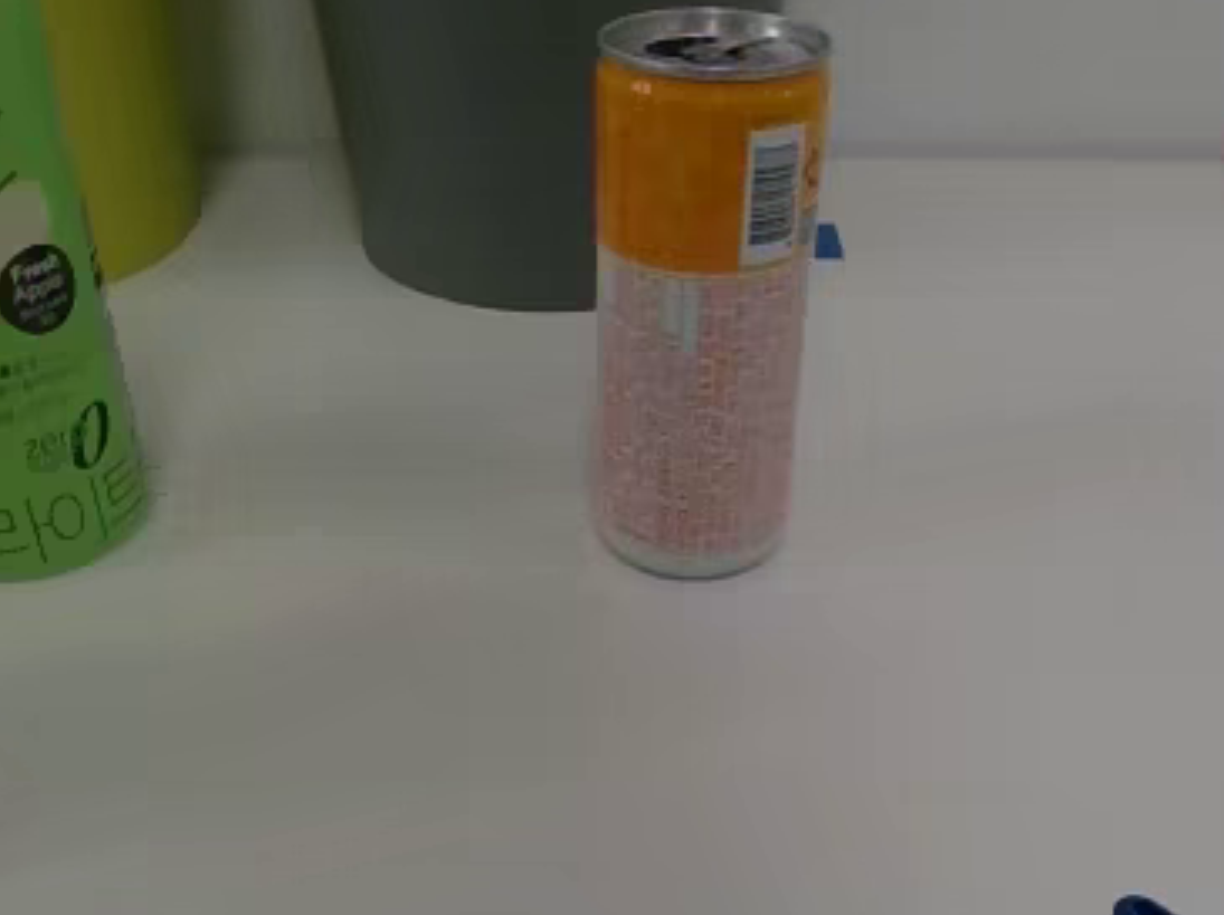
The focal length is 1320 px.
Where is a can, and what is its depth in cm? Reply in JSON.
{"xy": [705, 152], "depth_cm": 27.8}
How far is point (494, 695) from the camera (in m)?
0.311
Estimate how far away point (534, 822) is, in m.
0.279
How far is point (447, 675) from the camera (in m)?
0.317
